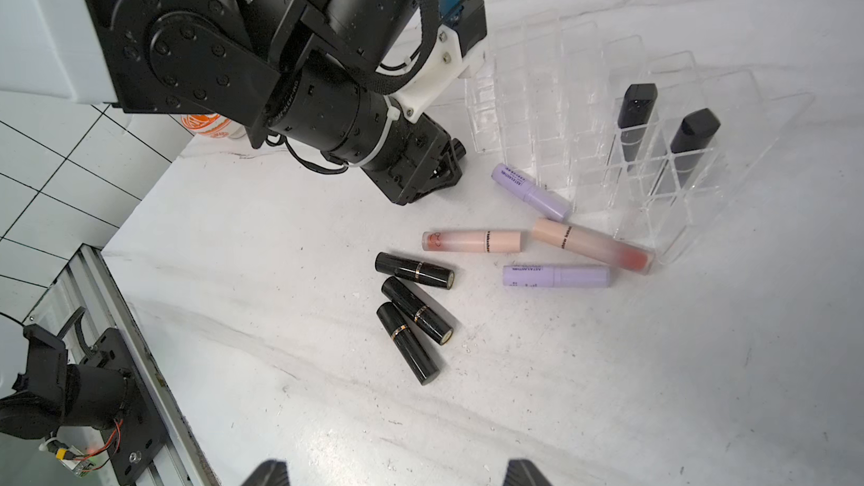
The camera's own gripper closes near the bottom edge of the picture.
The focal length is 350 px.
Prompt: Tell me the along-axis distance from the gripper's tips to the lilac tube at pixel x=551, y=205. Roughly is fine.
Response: Approximately 25cm.

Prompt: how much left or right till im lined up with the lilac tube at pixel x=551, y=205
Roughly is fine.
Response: Right: 14cm.

